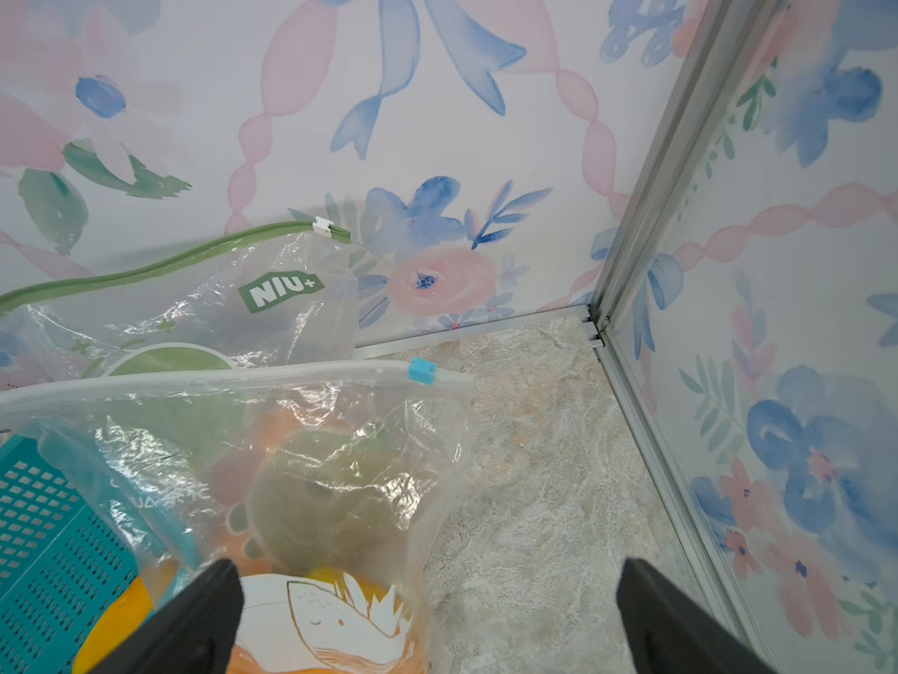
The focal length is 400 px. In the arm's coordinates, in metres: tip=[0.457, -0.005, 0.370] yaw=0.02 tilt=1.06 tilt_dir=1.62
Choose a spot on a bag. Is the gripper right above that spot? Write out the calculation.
Bag: at (246, 302)
Where the gripper would land: (459, 624)
Offset right in the image: about -0.149 m
Offset up in the image: about 0.182 m
Image right, in the arm's axes = (cos(yaw), sin(yaw)) = (cos(0.02), sin(0.02)) = (1.000, 0.020)
Image up, in the arm's axes = (-sin(yaw), cos(yaw)) = (-0.020, 1.000)
Move = offset right * image right + offset up * image up = -0.149 * (1.000, 0.020) + 0.182 * (-0.020, 1.000) = (-0.153, 0.179) m
Goal = tip + move = (0.457, -0.005) + (-0.153, 0.179) = (0.304, 0.174) m
Distance to move = sqrt((-0.153)^2 + 0.179^2) = 0.235 m
Lined up (within 0.02 m)? 0.235 >= 0.02, so no
